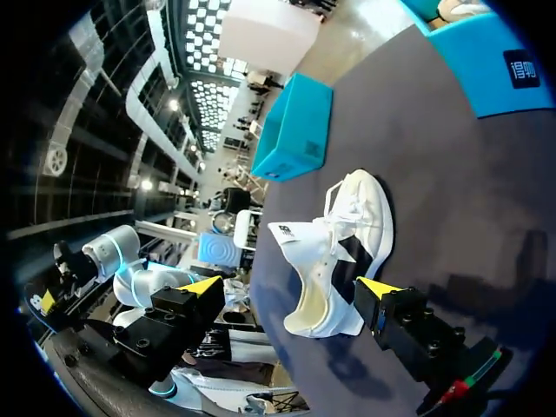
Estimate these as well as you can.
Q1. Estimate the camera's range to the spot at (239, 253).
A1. Estimated at 3.224 meters.

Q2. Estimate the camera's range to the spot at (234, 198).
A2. Estimated at 2.779 meters.

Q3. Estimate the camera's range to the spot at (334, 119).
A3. Estimated at 0.472 meters.

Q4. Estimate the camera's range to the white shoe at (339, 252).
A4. Estimated at 0.240 meters.

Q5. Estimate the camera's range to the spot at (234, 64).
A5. Estimated at 4.151 meters.

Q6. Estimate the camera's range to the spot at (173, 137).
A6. Estimated at 5.703 meters.

